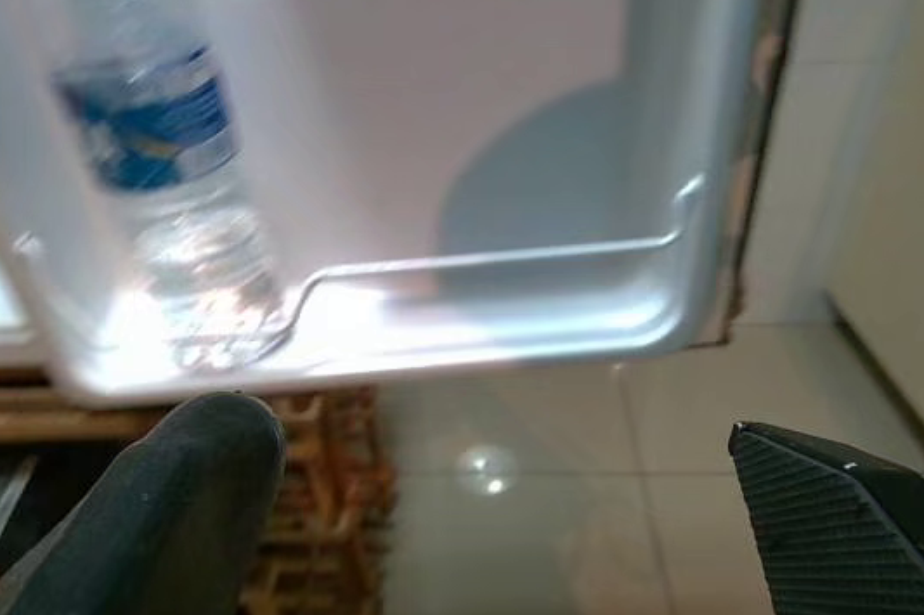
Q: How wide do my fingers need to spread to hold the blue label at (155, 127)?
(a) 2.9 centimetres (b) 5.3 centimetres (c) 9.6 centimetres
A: b
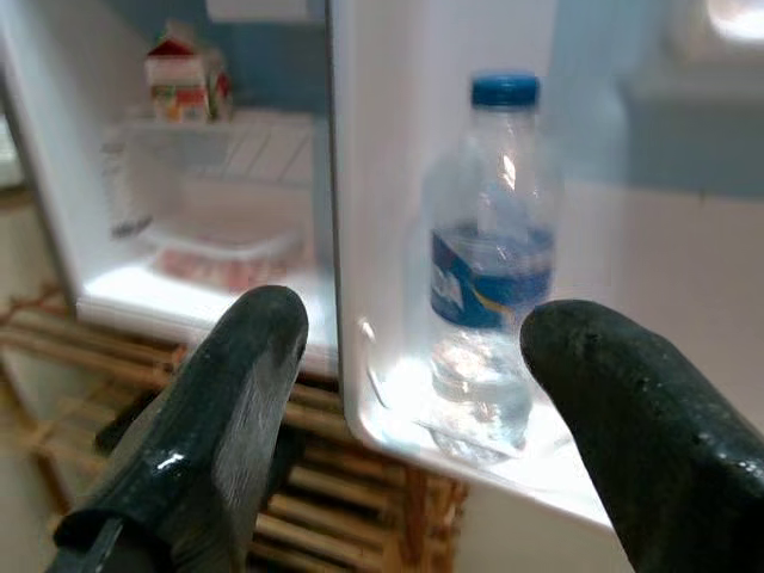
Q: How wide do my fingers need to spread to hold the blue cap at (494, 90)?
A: 1.3 centimetres.
